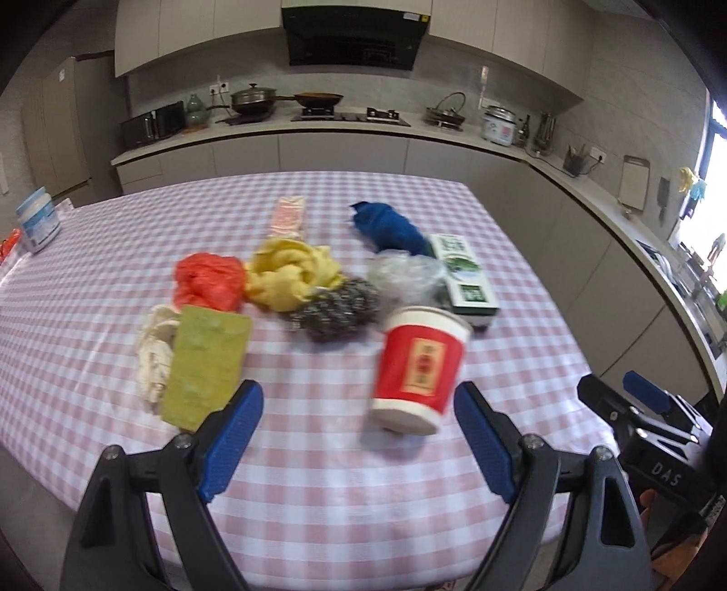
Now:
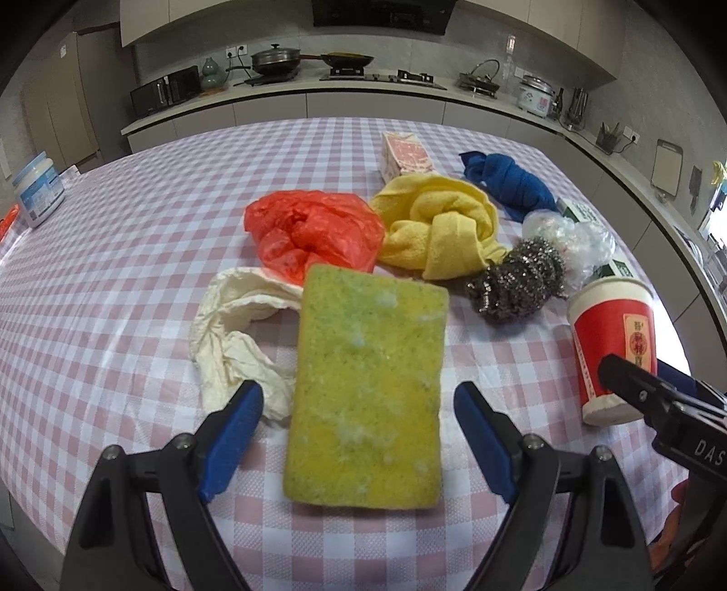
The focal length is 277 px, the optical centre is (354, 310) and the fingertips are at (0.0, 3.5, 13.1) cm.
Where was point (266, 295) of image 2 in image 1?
[174, 320]
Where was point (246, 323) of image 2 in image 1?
[168, 336]
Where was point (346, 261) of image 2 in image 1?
[212, 302]
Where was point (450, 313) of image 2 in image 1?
[283, 334]
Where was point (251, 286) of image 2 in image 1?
[169, 315]
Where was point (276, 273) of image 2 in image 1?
[179, 308]
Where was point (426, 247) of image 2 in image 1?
[271, 290]
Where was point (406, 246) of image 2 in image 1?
[262, 290]
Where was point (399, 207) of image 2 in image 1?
[266, 262]
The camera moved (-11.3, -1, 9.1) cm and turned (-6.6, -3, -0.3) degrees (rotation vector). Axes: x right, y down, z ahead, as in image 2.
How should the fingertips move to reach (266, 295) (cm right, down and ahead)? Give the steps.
Match in image 1: (174, 320)
Lens distortion: too large to triangulate
Depth by eye ≈ 14.2 cm
Right of the camera ≈ -4.7 cm
Down from the camera ≈ -0.8 cm
From the fingertips = (right, down, depth) - fingertips = (-4.7, -0.8, 14.2) - (0.0, 3.5, 13.1) = (-4.7, -4.3, 1.1) cm
Between the fingers? no
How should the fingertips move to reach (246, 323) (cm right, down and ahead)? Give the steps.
Match in image 1: (168, 336)
Lens distortion: too large to triangulate
Depth by eye ≈ 15.5 cm
Right of the camera ≈ -6.4 cm
Down from the camera ≈ 0.8 cm
From the fingertips = (right, down, depth) - fingertips = (-6.4, 0.8, 15.5) - (0.0, 3.5, 13.1) = (-6.4, -2.7, 2.4) cm
Between the fingers? no
